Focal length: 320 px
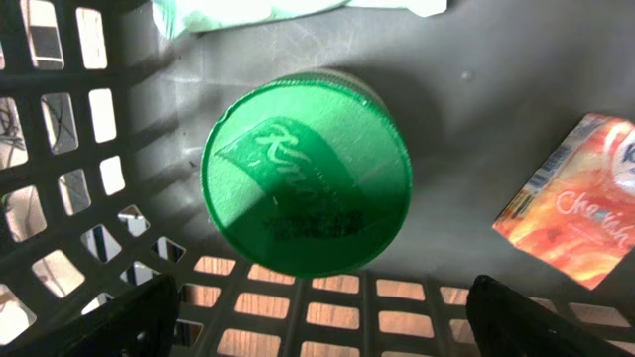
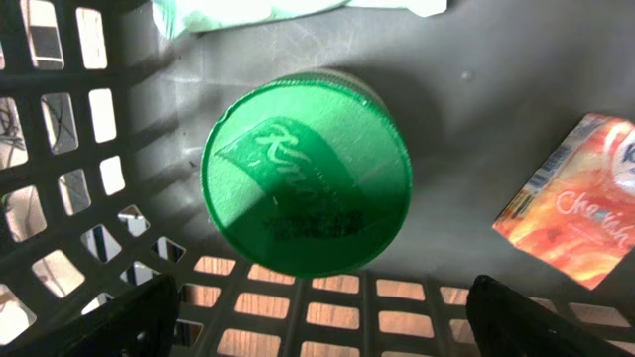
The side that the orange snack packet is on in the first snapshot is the right.
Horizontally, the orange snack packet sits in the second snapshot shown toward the right.
